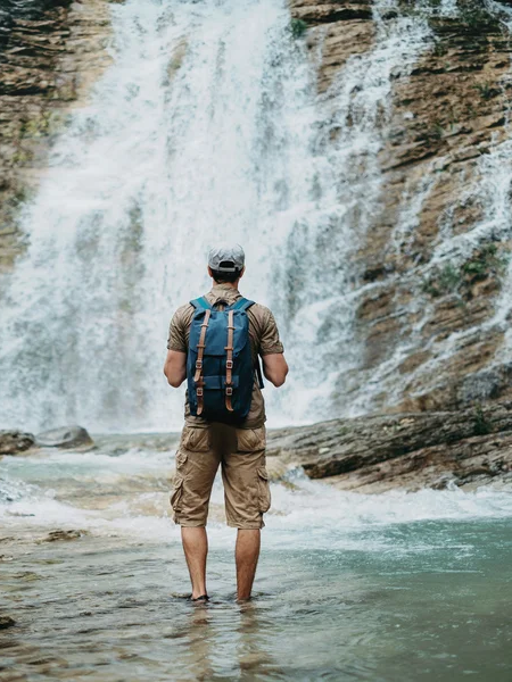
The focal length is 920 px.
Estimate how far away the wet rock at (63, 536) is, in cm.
691.4
